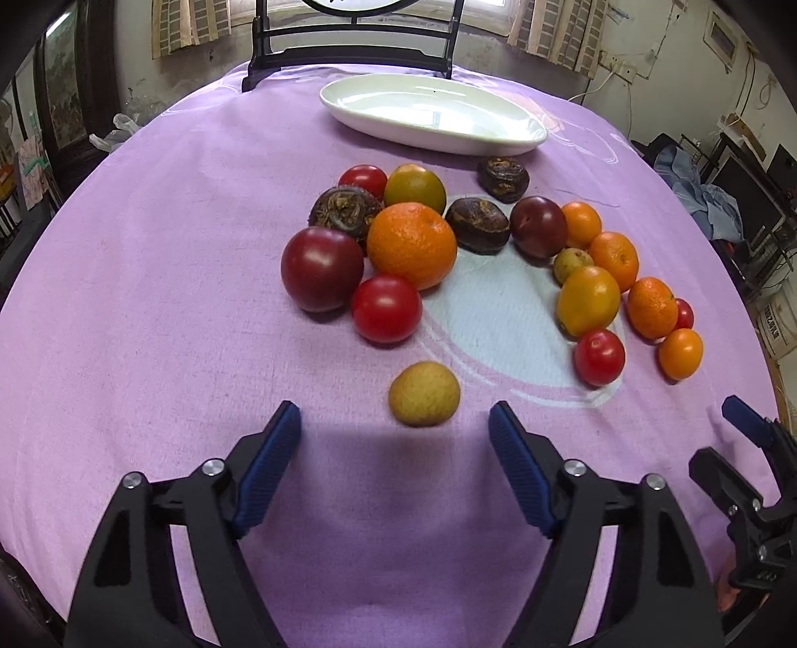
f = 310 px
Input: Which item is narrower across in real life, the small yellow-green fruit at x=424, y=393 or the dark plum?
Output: The small yellow-green fruit.
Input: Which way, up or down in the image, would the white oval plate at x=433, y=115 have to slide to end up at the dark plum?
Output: Down.
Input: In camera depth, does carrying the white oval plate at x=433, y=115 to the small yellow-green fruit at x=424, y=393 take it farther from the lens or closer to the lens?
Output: Closer.
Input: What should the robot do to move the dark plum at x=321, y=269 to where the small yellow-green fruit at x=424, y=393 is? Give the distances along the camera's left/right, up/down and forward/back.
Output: Right by 4.1 cm, down by 4.8 cm, back by 1.3 cm.
